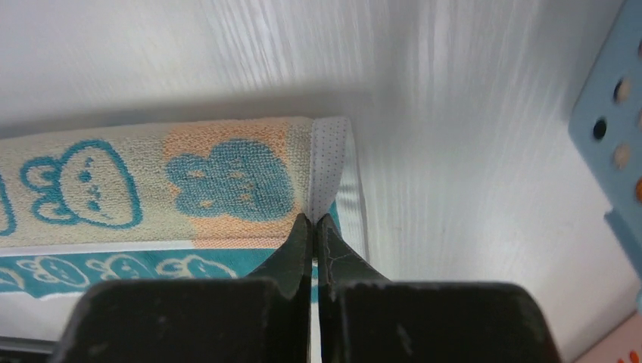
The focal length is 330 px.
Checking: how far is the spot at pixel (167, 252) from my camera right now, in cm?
~18 cm

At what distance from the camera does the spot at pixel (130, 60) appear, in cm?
~15 cm

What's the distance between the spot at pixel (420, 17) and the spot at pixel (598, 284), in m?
~0.21 m

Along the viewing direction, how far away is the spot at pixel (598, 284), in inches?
~8 in

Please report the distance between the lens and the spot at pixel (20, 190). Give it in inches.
~6 in

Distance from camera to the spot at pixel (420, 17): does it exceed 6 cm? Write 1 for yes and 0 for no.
1

